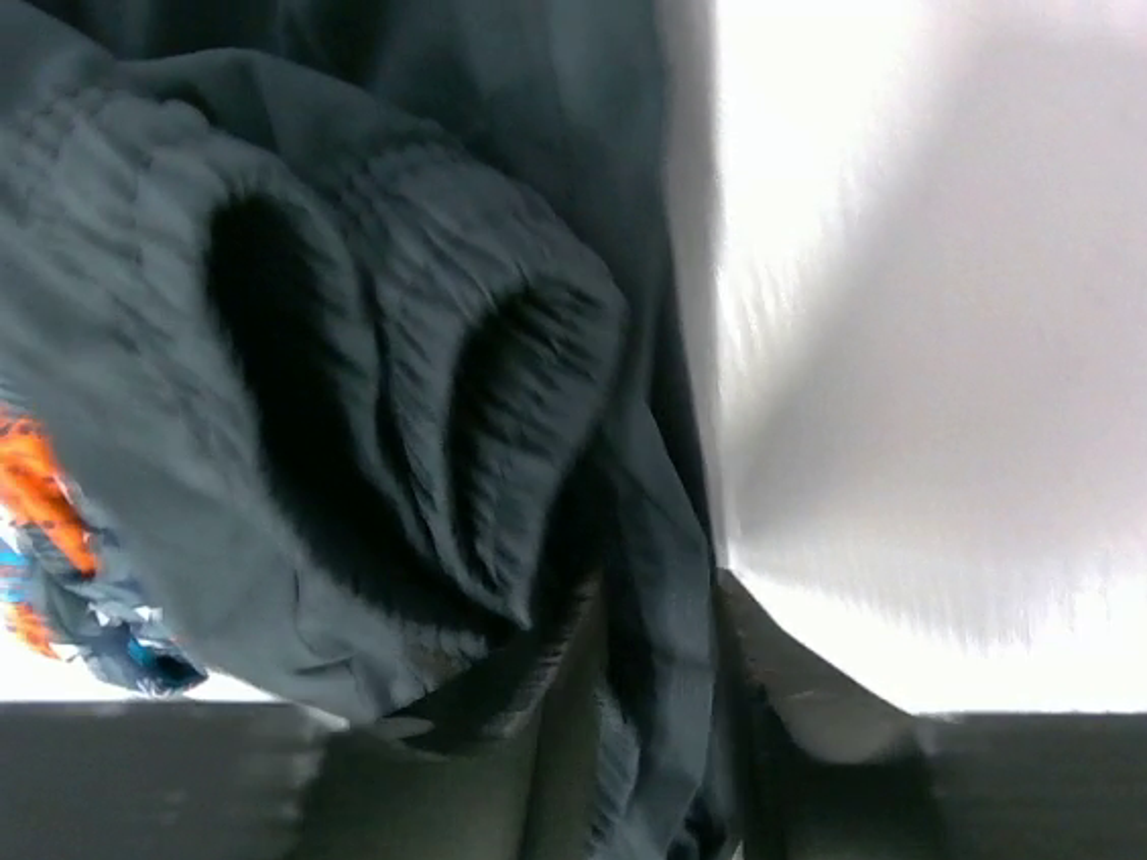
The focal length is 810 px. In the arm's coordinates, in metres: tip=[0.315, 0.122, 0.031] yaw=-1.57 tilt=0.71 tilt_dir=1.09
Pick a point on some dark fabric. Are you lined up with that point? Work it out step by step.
Dark fabric: pixel (550, 86)
Going straight down, the gripper lands at: (662, 563)
Error right in the picture ≈ -0.026 m
Error up in the picture ≈ 0.078 m
Picture right, in the arm's axes = (cos(yaw), sin(yaw)) = (cos(-1.57), sin(-1.57)) = (0.001, -1.000)
Picture up, in the arm's axes = (-sin(yaw), cos(yaw)) = (1.000, 0.001)
Move = error right × picture right + error up × picture up = -0.026 × (0.001, -1.000) + 0.078 × (1.000, 0.001) = (0.078, 0.026) m
Target = tip + move = (0.315, 0.122) + (0.078, 0.026) = (0.393, 0.148) m
Length of the move = √(0.078² + 0.026²) = 0.082 m
Lined up (within 0.02 m)? 0.082 ≥ 0.02, so no
